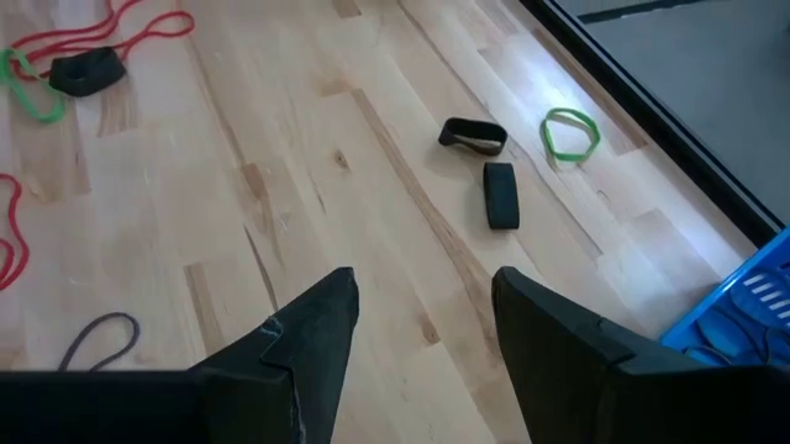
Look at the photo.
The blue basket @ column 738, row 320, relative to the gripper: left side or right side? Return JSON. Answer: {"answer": "right"}
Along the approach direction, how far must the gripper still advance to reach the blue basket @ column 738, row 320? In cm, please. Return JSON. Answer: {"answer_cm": 14.2}
